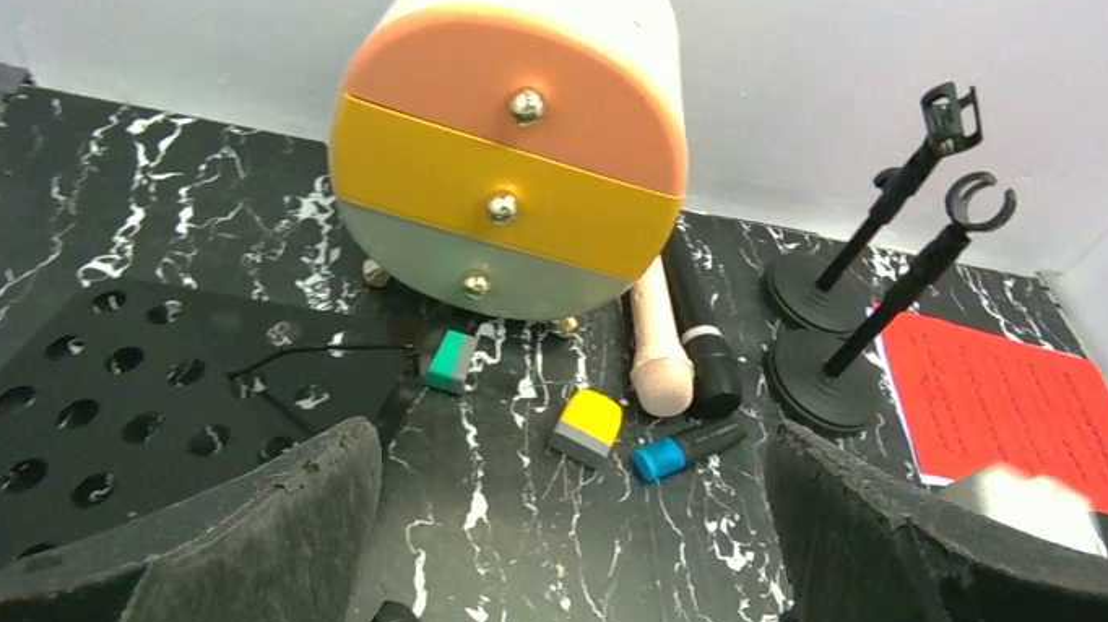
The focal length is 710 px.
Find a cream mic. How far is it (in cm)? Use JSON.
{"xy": [658, 346], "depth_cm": 55.7}
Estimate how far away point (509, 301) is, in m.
0.52
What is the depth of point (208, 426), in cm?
40.6
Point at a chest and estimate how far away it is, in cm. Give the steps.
Location: (507, 151)
Edges: (328, 143), (686, 143)
Apparent span = 686 - 328 = 358 px
True span ≈ 21.6 cm
Depth = focal length × true span / apparent span = 710 × 21.6 / 358 = 42.8 cm
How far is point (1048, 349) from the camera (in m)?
0.80
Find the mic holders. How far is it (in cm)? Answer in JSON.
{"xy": [821, 382], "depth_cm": 62.5}
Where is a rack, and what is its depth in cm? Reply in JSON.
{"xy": [85, 427], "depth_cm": 40.0}
